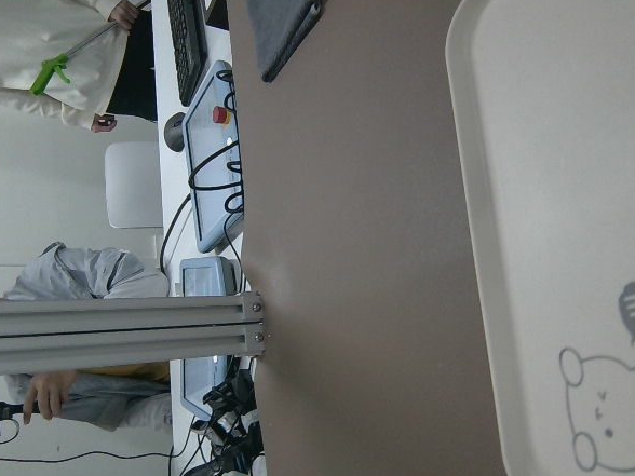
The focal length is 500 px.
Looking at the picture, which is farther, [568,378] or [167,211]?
[167,211]

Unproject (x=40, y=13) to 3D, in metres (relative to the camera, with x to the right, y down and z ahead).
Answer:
(-0.755, -0.612, 1.375)

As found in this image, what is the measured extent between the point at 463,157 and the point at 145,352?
1.131 ft

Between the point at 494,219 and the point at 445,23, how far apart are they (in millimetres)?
144

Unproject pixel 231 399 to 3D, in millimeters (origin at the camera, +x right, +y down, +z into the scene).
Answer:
(-132, 249, 768)

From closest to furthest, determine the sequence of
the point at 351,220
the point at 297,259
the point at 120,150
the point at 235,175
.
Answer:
the point at 351,220 → the point at 297,259 → the point at 235,175 → the point at 120,150

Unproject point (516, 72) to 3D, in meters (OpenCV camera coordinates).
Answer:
(0.116, -0.096, 0.295)

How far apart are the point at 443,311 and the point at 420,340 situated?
31mm

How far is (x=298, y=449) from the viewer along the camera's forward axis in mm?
483

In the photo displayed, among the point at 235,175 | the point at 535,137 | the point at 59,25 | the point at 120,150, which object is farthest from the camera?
the point at 120,150

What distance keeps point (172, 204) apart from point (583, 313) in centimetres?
105.4

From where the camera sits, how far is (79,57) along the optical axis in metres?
1.464

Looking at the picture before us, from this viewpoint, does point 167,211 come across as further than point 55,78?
No

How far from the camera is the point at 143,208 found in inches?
67.05

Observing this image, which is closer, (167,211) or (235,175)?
(235,175)

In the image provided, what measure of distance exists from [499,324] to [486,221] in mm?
62

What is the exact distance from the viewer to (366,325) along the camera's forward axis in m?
0.405

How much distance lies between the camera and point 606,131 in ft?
0.820

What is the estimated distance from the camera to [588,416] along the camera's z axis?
0.824 ft

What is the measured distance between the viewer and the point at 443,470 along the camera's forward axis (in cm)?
33.0

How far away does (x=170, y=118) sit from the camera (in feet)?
3.727

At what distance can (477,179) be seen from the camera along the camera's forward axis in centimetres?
31.0
